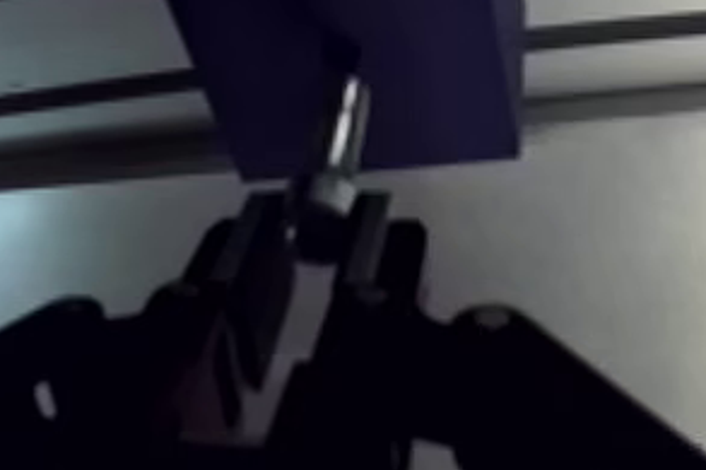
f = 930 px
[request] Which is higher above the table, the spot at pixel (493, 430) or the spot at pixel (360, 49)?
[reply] The spot at pixel (493, 430) is higher.
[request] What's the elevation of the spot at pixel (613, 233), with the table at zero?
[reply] Its height is 0.000 meters.
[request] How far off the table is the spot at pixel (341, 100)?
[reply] It's 0.088 meters up.
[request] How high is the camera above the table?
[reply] The camera is at 0.245 meters.
